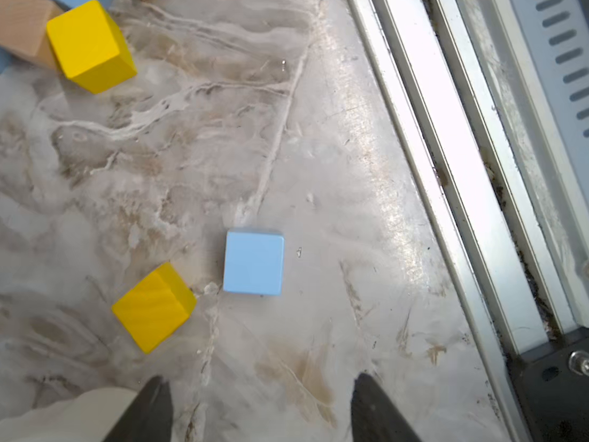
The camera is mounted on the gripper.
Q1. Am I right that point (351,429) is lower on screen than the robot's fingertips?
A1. yes

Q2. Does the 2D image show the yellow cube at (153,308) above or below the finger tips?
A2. above

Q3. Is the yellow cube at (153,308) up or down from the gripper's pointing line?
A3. down

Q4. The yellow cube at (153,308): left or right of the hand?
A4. left

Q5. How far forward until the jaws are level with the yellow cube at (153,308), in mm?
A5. around 75 millimetres

